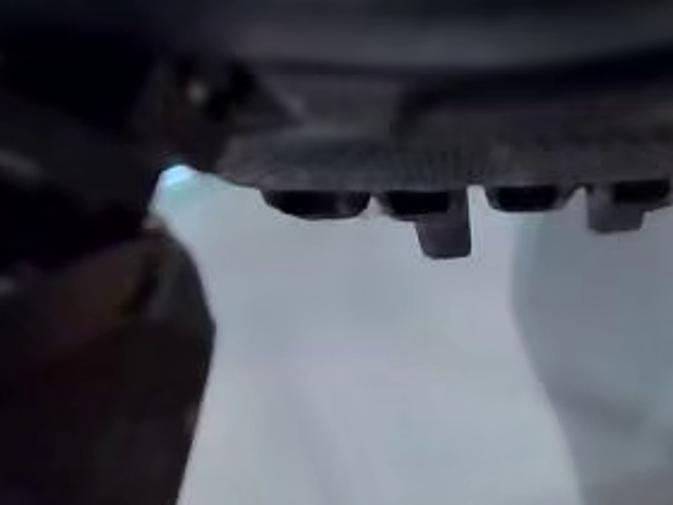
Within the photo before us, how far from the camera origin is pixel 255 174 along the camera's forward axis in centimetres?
6.6

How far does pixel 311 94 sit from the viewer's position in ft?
0.195

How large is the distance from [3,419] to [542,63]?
0.044 metres

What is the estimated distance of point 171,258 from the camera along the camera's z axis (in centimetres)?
5.9

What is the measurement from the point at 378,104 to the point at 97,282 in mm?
25

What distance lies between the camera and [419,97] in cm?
5.8

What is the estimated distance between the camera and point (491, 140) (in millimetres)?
62

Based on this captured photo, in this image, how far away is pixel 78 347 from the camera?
0.171ft

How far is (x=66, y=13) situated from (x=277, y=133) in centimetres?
1.7

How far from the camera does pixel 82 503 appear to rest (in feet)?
0.179

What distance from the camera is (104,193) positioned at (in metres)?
0.054

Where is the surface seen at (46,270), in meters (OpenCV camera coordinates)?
(-0.018, 0.001, 0.048)

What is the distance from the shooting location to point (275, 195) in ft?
0.236

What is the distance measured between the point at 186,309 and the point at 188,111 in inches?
0.61

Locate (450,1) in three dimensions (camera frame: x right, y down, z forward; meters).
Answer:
(0.008, -0.016, 0.050)

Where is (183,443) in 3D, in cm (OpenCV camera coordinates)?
(-1.3, 1.7, 6.3)
